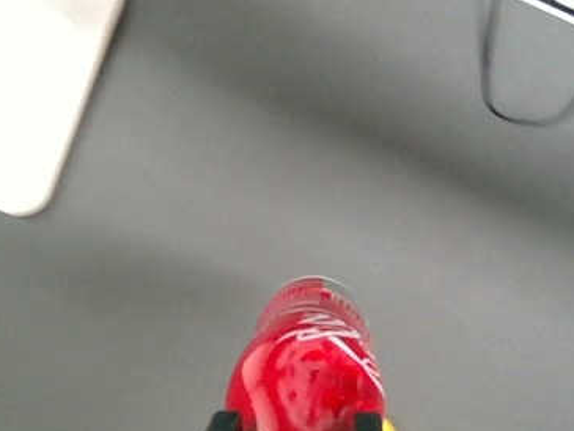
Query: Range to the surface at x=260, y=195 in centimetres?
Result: 61.9
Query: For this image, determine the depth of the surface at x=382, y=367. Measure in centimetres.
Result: 62.1
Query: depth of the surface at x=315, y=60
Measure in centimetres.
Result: 61.0
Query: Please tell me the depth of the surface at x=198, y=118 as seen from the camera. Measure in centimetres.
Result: 61.8
